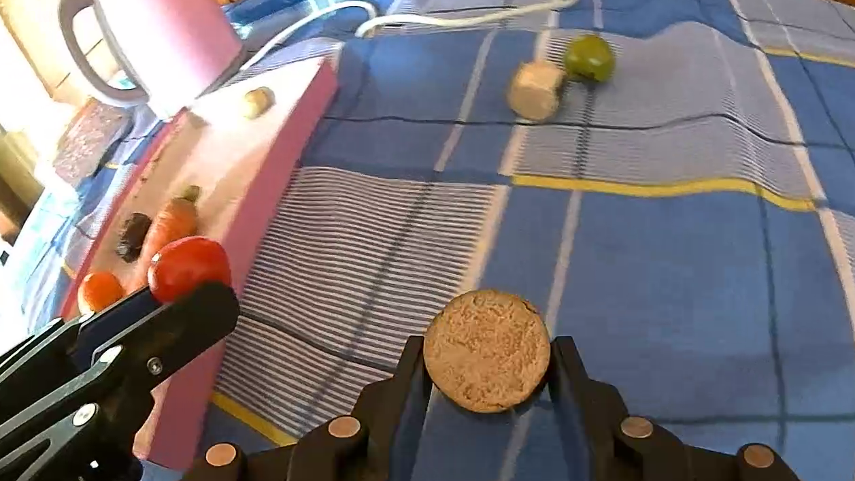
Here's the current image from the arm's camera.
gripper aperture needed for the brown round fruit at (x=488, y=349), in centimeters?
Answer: Approx. 3.3 cm.
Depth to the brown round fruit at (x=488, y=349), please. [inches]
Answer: Approx. 4.2 in.
